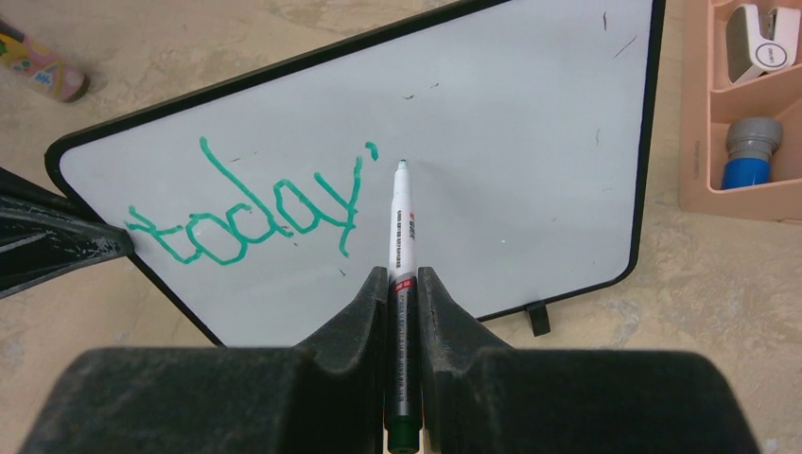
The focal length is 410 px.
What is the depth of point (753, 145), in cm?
30.4
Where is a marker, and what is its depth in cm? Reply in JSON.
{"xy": [402, 392], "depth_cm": 10.0}
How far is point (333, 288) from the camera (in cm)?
26.7
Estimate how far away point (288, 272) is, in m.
0.256
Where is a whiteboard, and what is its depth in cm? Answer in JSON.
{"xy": [494, 90], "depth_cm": 19.9}
